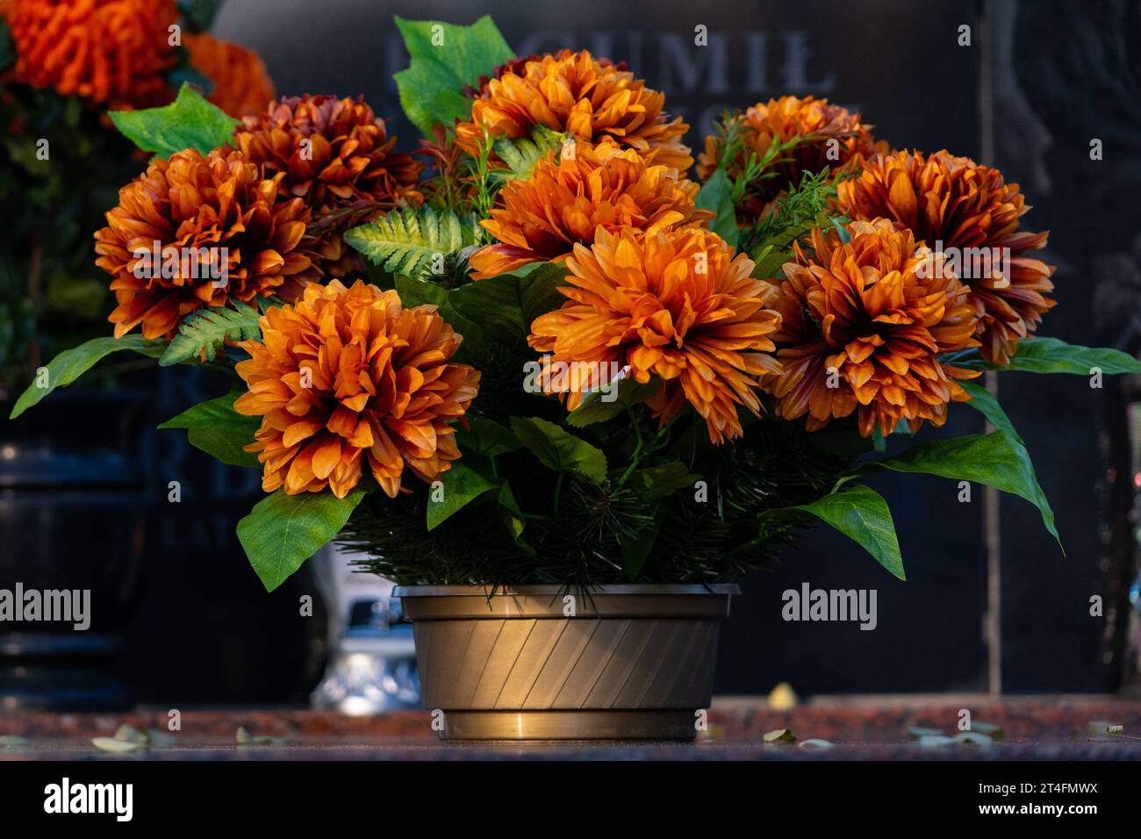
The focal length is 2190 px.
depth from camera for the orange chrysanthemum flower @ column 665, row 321 Approximately 1.10m.
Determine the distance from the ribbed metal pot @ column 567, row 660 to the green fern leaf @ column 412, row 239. Approximately 0.26m.
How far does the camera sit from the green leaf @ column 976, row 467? Approximately 1.23m.
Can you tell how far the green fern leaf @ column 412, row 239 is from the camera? Approximately 1.25m.
